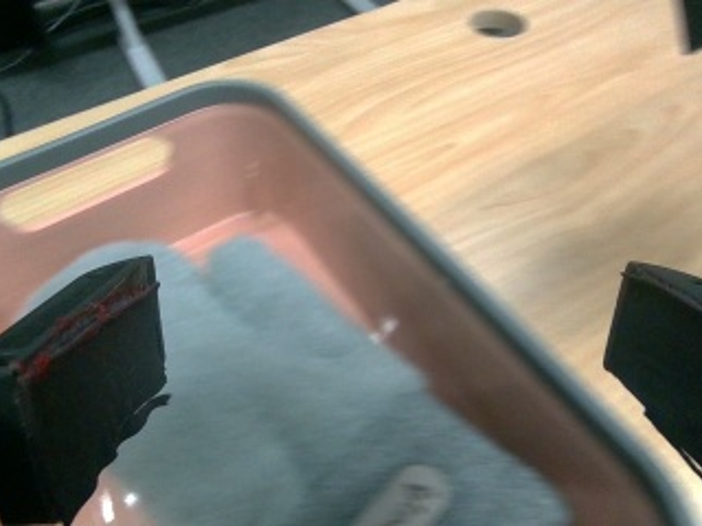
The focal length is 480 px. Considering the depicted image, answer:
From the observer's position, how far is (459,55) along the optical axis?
406 millimetres

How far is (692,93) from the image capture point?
1.211ft

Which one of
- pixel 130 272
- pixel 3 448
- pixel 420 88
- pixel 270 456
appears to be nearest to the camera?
pixel 3 448

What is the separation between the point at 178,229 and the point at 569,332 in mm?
227

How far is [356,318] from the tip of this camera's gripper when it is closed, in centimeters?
14.2

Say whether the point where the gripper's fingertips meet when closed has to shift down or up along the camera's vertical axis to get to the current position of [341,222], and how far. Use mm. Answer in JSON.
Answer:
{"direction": "up", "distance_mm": 27}

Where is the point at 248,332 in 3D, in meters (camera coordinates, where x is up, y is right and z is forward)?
(-0.032, -0.047, 0.218)

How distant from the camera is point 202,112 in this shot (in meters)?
0.24

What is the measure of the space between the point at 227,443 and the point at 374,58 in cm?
33.6

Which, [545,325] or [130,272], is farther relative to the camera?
[545,325]

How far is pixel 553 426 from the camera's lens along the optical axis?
157 millimetres

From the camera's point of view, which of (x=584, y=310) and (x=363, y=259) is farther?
(x=584, y=310)

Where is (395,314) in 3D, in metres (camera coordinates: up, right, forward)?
(-0.024, 0.021, 0.221)

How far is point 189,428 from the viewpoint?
7.68 inches

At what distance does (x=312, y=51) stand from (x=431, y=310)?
31.0cm

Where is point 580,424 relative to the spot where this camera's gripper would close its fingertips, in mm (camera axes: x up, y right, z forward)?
(-42, 64, 34)

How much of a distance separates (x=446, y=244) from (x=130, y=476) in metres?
0.20

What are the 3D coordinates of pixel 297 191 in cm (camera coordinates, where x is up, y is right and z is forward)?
(3.9, -2.9, 25.8)

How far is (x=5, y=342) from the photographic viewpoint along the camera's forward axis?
58 mm

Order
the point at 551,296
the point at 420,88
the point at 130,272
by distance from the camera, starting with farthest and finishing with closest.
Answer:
the point at 420,88, the point at 551,296, the point at 130,272

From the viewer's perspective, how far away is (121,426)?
0.241 feet

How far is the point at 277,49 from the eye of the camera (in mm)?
418

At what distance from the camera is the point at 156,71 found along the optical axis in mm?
1534

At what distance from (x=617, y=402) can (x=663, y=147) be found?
0.658 ft

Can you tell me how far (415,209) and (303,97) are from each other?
14.3 cm

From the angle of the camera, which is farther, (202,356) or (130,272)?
(202,356)

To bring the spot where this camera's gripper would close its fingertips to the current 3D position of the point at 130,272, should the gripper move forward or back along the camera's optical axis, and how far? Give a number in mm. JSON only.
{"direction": "back", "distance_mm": 37}
